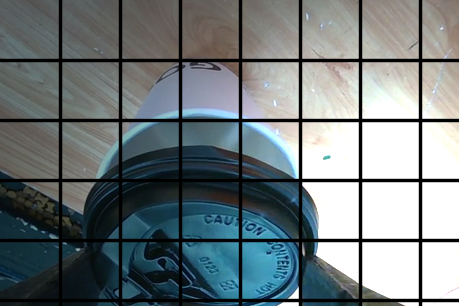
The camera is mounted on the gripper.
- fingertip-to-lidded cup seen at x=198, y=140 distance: 4 centimetres
